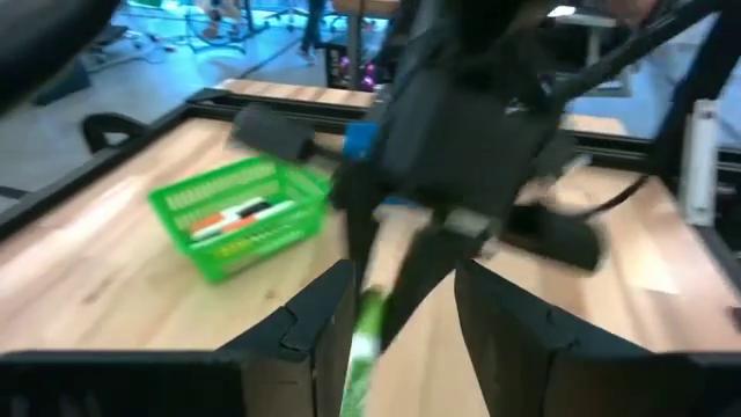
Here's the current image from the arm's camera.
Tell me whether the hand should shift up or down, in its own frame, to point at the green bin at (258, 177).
Go down.
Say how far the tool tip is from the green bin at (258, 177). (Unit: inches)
My estimate: 14 inches.
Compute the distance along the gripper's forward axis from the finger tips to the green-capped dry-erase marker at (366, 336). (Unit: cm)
6 centimetres ahead.
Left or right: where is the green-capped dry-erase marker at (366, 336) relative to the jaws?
Left, that's it.
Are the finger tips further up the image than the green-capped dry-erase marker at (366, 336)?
Yes.
